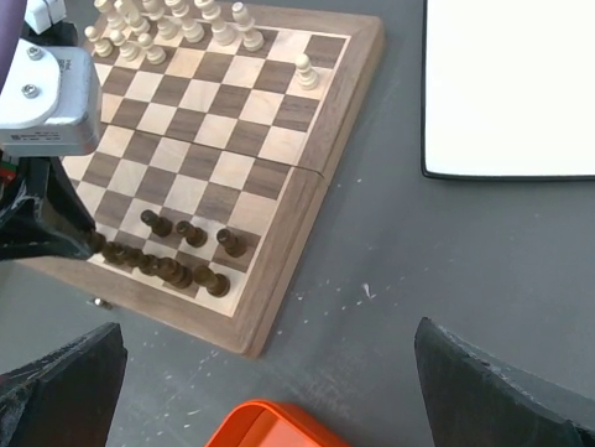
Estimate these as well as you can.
**Question:** If the gripper moves right in the camera's view, relative to the dark brown pawn @ 193,234 is it heading away from it or toward it?
**Answer:** away from it

**Question:** If you stood behind the camera looking the way it points, which hand would be on the side of the dark brown pawn @ 193,234: right or left?
**Answer:** left

